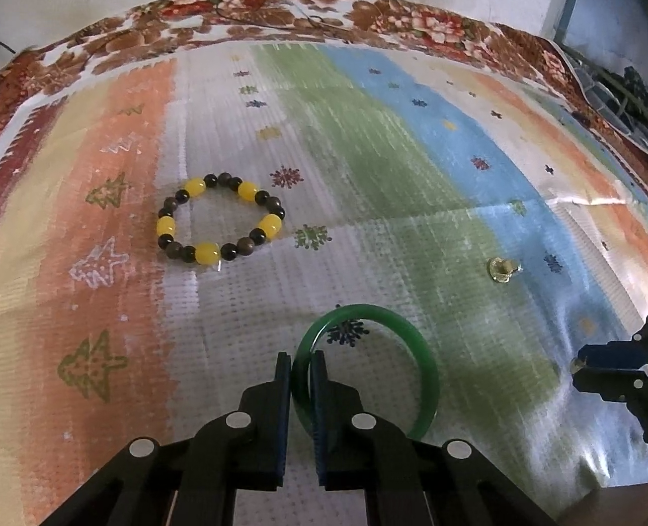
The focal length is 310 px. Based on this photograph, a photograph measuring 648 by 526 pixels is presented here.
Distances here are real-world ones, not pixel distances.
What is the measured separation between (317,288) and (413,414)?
81 millimetres

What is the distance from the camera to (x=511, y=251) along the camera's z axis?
8.02 inches

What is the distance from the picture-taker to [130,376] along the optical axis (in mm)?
118

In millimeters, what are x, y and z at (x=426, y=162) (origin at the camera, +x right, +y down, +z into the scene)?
(90, -88, 250)

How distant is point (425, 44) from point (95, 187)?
2.517 ft

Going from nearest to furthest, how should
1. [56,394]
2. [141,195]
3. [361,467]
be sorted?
[361,467], [56,394], [141,195]

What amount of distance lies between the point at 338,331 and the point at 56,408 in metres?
0.155

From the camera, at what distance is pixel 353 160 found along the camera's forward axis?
23.6 centimetres

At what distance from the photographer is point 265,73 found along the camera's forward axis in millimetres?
337

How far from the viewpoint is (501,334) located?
16.3 cm

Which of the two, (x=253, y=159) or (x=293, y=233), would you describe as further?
(x=253, y=159)

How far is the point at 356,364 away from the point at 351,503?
2.60 inches

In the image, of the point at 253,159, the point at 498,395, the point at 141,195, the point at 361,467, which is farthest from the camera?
the point at 253,159

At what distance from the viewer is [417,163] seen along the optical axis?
0.248 metres

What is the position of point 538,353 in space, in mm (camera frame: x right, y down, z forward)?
(139, 54, 157)

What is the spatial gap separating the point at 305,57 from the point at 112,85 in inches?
11.37

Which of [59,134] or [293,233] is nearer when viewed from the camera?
[293,233]

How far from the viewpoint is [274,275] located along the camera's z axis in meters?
0.164

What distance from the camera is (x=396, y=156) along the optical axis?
0.811ft

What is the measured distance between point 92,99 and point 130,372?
402 millimetres

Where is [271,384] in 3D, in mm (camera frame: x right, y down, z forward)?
(-17, 40, 95)

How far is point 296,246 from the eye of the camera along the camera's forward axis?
0.177 m
